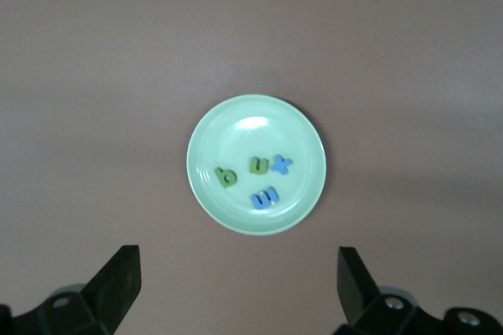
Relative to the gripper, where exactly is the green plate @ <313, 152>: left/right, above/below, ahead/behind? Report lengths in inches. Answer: Right by 3.3 in / up by 0.6 in / forward by 11.9 in
